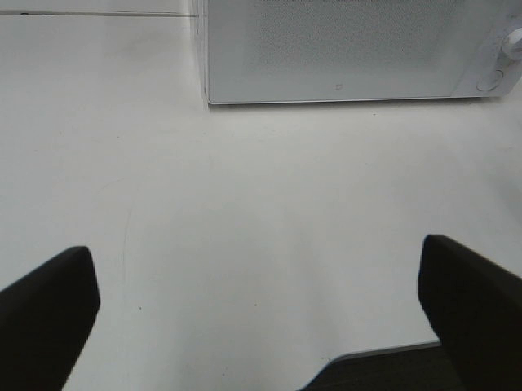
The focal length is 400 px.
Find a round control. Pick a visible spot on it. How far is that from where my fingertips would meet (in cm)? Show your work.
Where the fingertips would meet: pixel (259, 283), depth ≈ 12.1 cm
Round control: pixel (511, 45), depth ≈ 50.1 cm
Ahead = object depth - fingertip depth = 50.1 - 12.1 = 38.0 cm
Right of the fingertips ≈ 31.1 cm
Down from the fingertips ≈ -19.5 cm
Total distance = sqrt(ahead^2 + right^2 + down^2) = sqrt(38.0^2 + 31.1^2 + (-19.5)^2) = 52.8 cm
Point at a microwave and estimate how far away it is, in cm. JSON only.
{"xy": [267, 50], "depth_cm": 46.8}
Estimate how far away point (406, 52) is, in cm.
49.8
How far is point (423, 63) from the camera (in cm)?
51.6
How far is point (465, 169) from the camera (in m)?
0.504
